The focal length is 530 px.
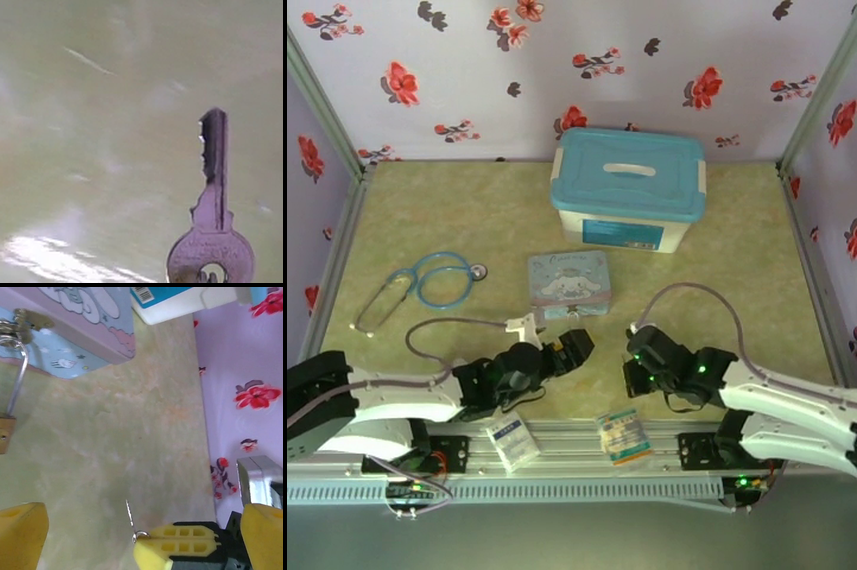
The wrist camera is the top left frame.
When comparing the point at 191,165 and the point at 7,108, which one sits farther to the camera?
the point at 7,108

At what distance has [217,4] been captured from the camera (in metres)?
0.14

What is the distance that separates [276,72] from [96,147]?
55 mm

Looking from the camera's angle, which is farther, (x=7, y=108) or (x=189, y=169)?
(x=7, y=108)

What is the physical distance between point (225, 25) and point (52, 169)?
0.06 metres

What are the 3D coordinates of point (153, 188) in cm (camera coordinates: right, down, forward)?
(0.3, 1.3, 14.5)

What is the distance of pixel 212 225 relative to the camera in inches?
3.68

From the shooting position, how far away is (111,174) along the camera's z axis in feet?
0.49

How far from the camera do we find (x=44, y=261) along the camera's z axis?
0.16 m

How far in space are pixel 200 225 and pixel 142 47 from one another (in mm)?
68

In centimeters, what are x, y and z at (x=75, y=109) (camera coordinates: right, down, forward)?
(-1.9, -0.9, 15.5)

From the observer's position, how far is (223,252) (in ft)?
0.30

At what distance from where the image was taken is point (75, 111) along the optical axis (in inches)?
6.09

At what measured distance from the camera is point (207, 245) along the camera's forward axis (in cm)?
9.3

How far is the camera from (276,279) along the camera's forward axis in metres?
0.13

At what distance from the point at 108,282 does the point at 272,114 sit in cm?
6.5

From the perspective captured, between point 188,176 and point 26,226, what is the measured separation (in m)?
0.05

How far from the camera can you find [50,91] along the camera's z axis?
0.16 meters

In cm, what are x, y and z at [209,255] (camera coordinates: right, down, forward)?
(1.2, 2.0, 9.3)
